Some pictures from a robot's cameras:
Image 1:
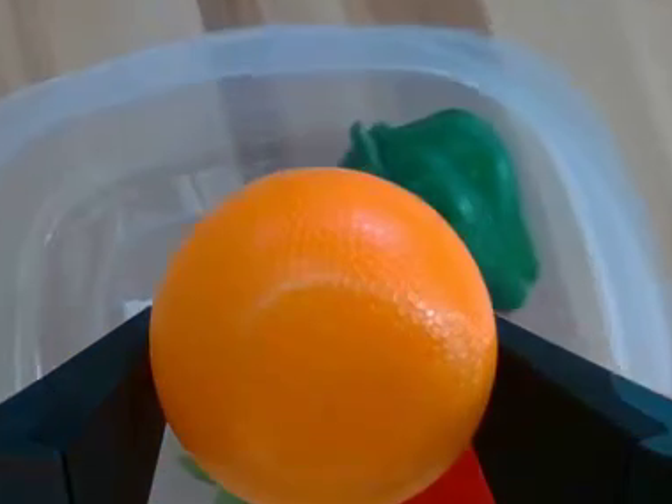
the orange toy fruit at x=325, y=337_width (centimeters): 4.9
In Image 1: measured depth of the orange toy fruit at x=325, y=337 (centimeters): 7.2
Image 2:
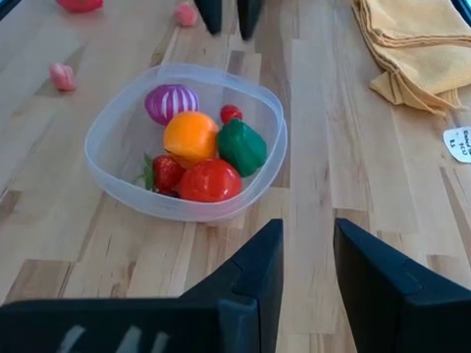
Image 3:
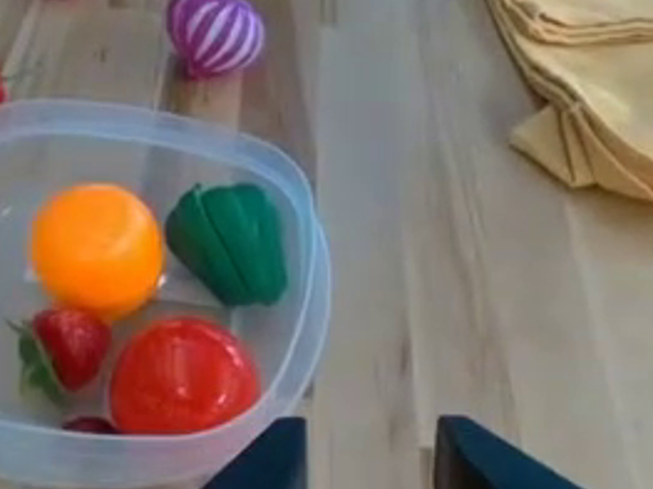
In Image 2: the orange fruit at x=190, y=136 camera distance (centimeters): 29.0
